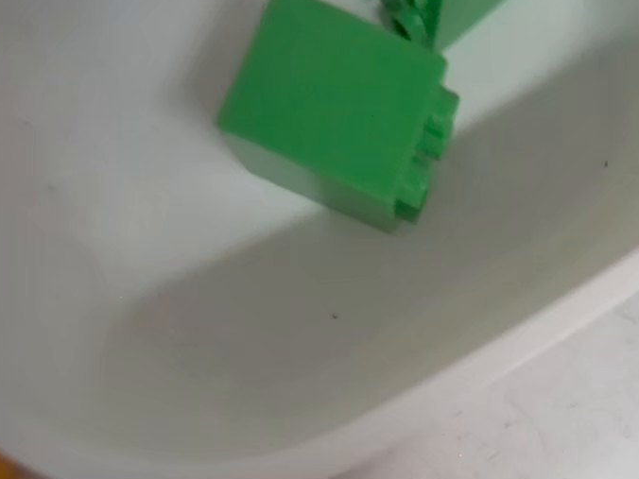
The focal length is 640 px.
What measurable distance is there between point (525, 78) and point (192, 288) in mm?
98

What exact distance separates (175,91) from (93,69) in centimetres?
2.0

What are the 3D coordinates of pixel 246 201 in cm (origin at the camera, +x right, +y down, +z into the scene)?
(-1.6, -0.8, 16.7)

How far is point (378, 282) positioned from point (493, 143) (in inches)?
1.78

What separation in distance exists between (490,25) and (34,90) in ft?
0.369

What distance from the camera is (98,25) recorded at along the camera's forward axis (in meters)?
0.179

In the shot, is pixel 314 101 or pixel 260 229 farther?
pixel 260 229

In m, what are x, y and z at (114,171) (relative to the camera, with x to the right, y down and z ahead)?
(-0.046, -0.014, 0.171)

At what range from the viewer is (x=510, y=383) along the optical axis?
0.503 ft

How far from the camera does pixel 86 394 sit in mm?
112

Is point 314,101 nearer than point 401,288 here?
Yes

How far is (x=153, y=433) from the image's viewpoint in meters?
0.105

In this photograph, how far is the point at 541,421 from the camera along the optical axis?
15.1cm

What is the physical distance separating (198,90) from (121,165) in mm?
25

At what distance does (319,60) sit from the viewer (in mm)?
137

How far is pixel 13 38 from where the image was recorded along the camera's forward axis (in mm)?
179

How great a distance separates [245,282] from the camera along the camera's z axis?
0.163 m

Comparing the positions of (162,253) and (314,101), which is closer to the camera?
(314,101)

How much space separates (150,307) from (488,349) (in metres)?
0.093

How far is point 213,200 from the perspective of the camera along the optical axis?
16.8 centimetres

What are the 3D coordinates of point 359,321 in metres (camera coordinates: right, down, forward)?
(0.011, 0.019, 0.158)
